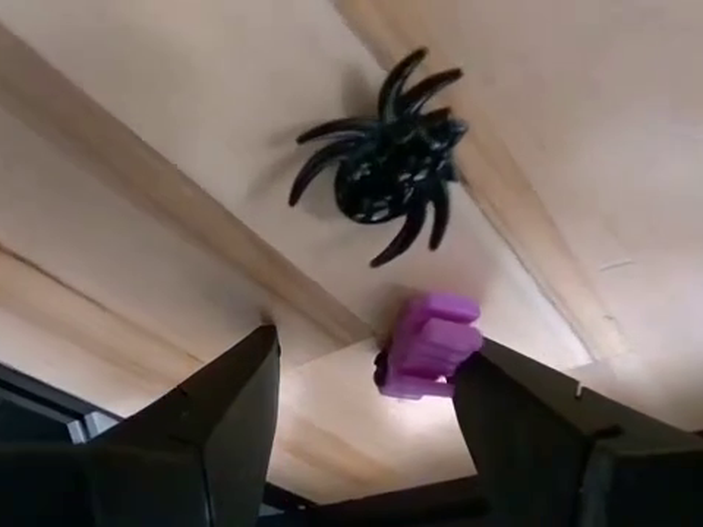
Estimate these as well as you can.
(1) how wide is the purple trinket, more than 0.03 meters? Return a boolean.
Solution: False
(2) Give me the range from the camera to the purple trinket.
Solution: 0.093 meters.
